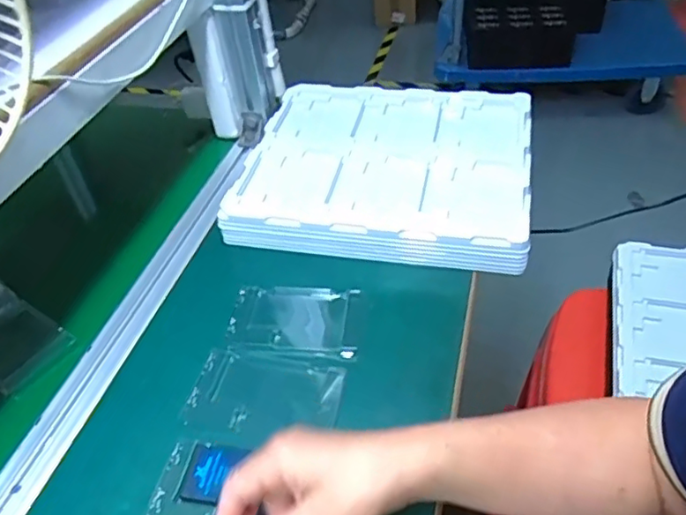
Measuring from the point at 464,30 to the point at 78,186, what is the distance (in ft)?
4.822

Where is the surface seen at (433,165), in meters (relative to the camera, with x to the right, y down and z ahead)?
(0.102, -0.104, 0.662)

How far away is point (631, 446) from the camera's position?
0.379m

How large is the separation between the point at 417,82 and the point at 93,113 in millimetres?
2059

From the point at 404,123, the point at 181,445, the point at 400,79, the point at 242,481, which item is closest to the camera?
the point at 242,481

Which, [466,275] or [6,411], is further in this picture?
[466,275]

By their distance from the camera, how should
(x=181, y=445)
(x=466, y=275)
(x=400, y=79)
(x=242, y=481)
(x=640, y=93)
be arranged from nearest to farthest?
1. (x=242, y=481)
2. (x=181, y=445)
3. (x=466, y=275)
4. (x=640, y=93)
5. (x=400, y=79)

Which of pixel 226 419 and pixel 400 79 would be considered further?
pixel 400 79

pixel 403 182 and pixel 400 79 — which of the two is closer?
pixel 403 182

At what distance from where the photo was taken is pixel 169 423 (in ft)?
1.574

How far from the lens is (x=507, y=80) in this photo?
2.040m

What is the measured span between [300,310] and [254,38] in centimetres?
36.6

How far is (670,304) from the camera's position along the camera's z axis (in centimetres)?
76.0

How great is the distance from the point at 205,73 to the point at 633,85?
1672 mm

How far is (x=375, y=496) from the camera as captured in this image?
13.66 inches

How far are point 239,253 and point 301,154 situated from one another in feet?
0.480

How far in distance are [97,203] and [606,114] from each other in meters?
1.636

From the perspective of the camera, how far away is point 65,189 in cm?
98.0

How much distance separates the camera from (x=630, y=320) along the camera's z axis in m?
0.753

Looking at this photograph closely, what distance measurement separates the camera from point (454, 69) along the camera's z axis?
2.024 m

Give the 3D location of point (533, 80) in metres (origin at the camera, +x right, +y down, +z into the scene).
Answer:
(0.649, -0.601, 1.986)

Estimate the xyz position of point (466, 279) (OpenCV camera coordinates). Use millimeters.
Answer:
(126, 23, 594)

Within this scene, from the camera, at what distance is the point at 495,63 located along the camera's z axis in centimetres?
199.9
